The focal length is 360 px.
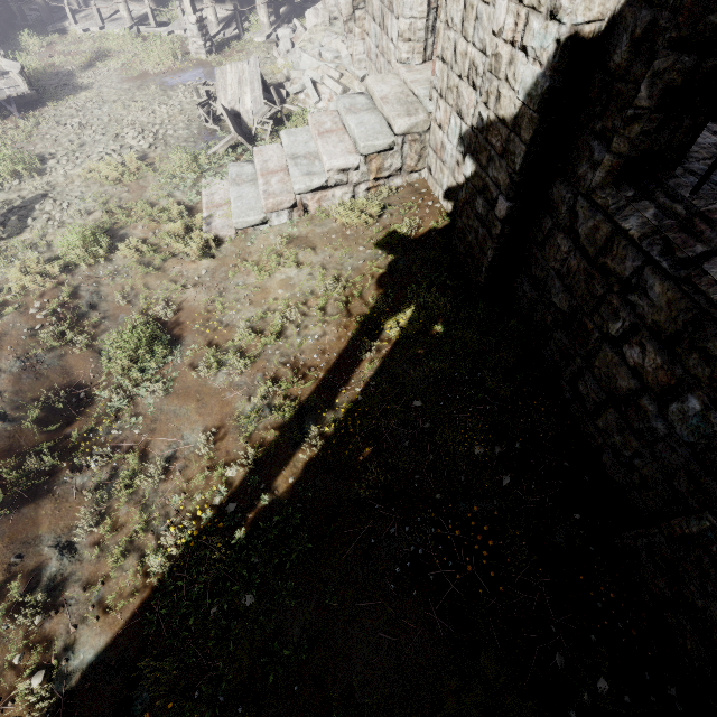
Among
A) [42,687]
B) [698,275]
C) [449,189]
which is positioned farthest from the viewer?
[449,189]

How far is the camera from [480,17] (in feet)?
16.1

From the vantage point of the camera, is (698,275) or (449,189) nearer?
(698,275)

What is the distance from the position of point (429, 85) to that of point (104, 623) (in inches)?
407

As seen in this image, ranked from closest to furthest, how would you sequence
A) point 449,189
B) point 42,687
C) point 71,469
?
point 42,687 < point 71,469 < point 449,189

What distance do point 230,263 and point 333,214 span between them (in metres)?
2.50

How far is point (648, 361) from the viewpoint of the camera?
3449 mm

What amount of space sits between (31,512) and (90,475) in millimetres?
771

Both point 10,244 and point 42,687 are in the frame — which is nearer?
point 42,687

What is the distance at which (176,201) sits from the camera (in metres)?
8.80

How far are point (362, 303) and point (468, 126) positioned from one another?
3320mm

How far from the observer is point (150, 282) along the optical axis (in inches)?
302

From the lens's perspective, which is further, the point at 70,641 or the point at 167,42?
the point at 167,42

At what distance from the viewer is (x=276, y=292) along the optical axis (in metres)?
7.12

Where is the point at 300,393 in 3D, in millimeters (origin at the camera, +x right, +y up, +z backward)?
(-942, -576, -5855)

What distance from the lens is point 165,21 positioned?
644 inches

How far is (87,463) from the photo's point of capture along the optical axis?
18.3ft

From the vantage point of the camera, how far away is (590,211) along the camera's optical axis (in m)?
3.75

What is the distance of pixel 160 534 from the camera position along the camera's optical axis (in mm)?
4867

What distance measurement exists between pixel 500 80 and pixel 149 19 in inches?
816

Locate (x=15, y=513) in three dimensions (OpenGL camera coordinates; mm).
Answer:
(-4819, -2178, -5031)

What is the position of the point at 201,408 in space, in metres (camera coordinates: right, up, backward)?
(-2.64, -0.84, -6.01)

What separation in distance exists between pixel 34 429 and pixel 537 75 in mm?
8414
